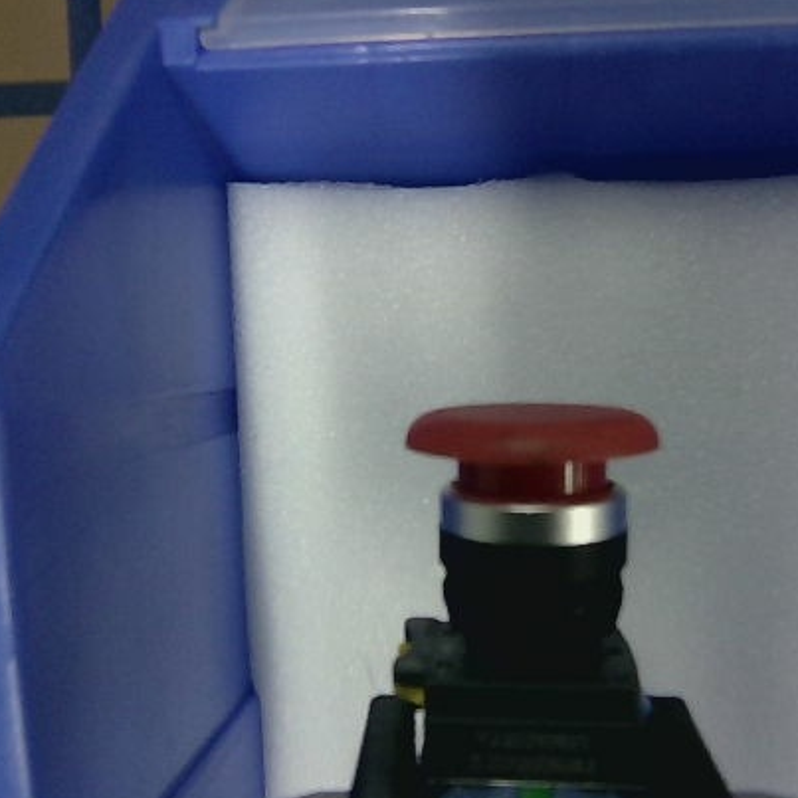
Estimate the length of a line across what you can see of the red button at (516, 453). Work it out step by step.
Physical size ≈ 3.4 cm
Opposite edges: (424, 453), (644, 453)
Apparent size = 644 - 424 = 220 px
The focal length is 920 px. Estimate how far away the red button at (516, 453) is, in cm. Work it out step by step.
Distance from the camera = focal length × physical size / apparent size = 920 × 3.4 / 220 = 14.2 cm
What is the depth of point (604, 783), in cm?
13.4
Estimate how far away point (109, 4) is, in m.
0.266
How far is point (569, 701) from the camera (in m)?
0.135
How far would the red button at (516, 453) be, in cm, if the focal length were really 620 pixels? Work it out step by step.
Distance from the camera = focal length × physical size / apparent size = 620 × 3.4 / 220 = 9.6 cm
